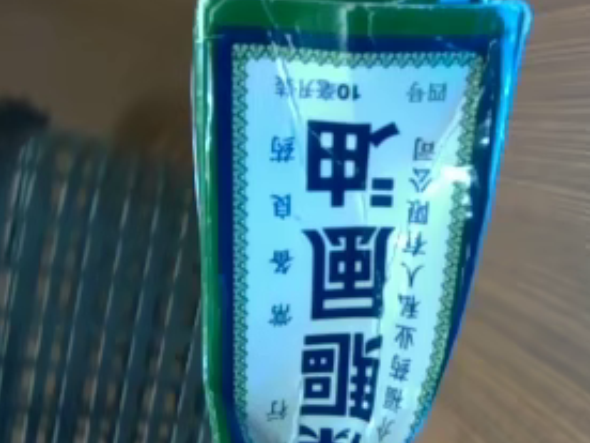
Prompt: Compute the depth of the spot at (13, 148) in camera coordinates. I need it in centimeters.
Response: About 50.1 centimeters from the camera.

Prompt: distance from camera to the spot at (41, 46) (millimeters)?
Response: Around 847 millimeters.

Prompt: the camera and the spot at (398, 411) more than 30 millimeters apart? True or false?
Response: True

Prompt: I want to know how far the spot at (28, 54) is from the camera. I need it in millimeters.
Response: Maybe 846 millimeters.

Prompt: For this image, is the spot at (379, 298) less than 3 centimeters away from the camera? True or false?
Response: False

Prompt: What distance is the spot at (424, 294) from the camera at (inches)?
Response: That's 2.5 inches.

